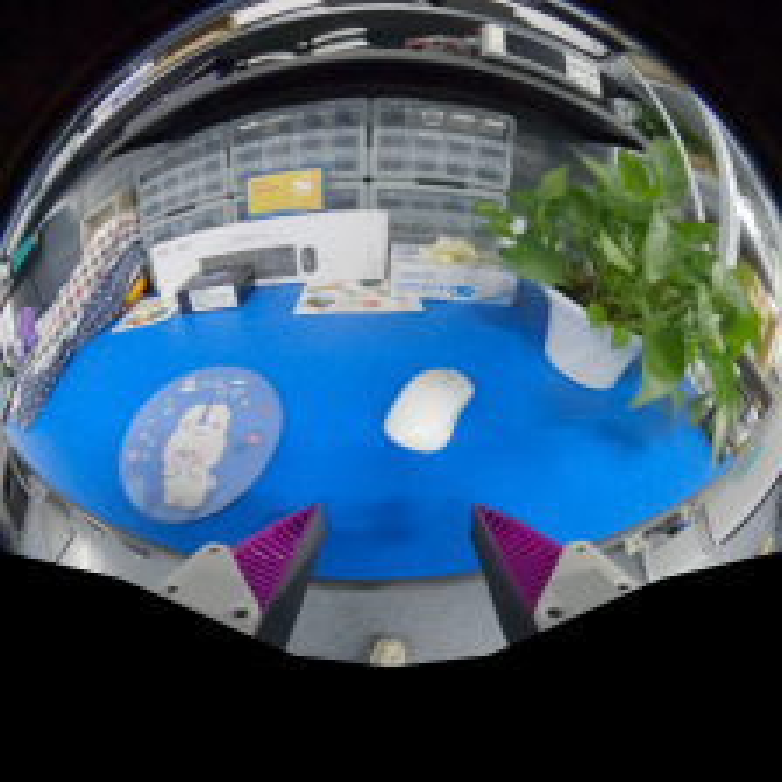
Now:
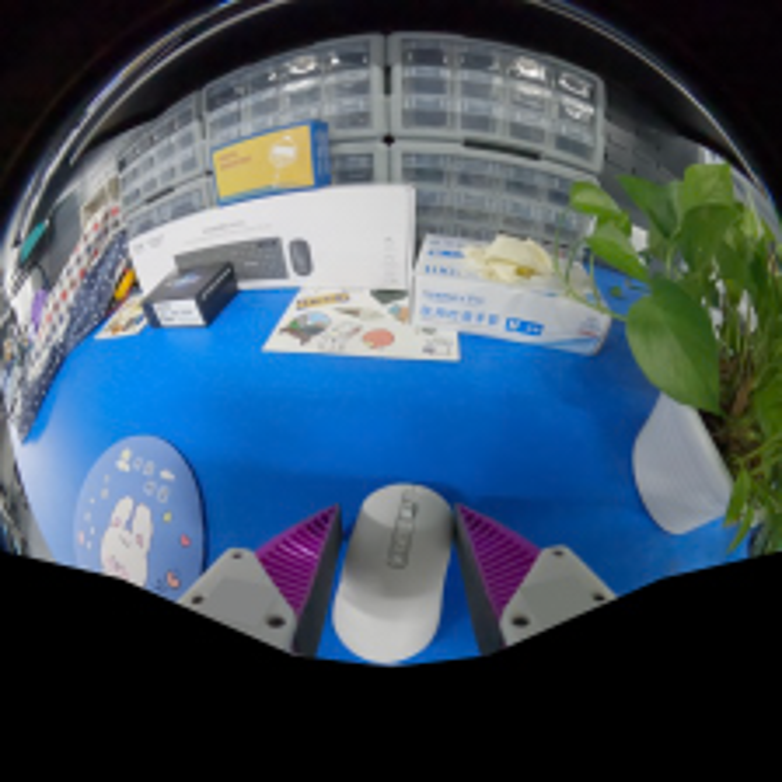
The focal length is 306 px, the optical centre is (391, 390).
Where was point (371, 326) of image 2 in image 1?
[364, 299]
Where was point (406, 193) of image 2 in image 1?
[381, 215]
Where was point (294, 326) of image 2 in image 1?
[313, 301]
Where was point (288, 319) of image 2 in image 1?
[304, 299]
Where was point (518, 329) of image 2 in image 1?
[457, 293]
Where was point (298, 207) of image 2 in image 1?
[310, 224]
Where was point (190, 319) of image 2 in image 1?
[225, 302]
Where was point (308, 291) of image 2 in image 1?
[313, 283]
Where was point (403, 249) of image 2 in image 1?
[379, 252]
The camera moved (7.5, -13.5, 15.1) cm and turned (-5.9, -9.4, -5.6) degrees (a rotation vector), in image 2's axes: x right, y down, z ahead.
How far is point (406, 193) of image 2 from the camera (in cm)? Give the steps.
Match in image 1: (381, 215)
Lens distortion: too large to triangulate
Estimated depth ≈ 28.3 cm
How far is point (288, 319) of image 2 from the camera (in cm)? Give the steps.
Match in image 1: (304, 299)
Lens distortion: small
Without the rotation = (304, 299) rotated by (5.9, 9.4, 5.6) degrees = (365, 261)
Disparity in x = 365 - 288 = 77 px
Pixels from centre = 365 - 391 = -26 px
Depth = (focal length × move right - pixels from centre × move ahead) / disparity = (306 × 7.5 - (-26) × 15.1) / 77 = (2295 - (-392.6)) / 77 = 2687.6 / 77 = 34.9 cm
